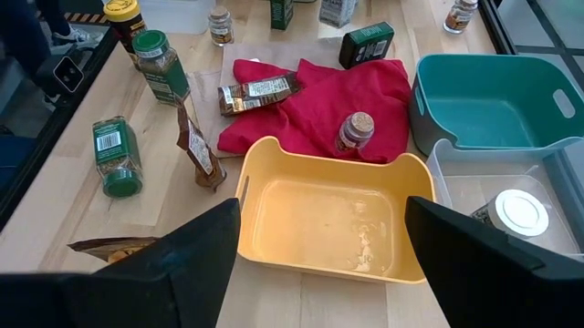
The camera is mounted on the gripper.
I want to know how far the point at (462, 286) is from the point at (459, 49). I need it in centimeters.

60.7 cm

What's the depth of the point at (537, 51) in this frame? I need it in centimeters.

224.3 cm

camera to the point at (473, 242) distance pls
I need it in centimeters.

7.2 cm

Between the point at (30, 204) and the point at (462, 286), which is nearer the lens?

the point at (462, 286)

